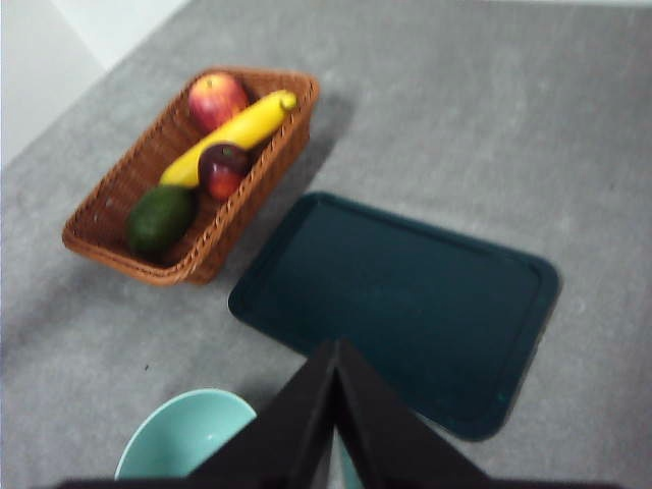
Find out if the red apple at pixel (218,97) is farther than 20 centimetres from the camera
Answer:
yep
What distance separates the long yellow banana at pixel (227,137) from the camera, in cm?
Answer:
approximately 50.9 centimetres
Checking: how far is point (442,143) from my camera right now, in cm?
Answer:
approximately 49.9 centimetres
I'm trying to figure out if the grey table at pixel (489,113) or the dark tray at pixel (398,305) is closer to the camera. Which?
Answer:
the dark tray
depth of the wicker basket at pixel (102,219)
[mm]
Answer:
approximately 522 millimetres
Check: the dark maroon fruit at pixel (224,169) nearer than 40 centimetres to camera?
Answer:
nope
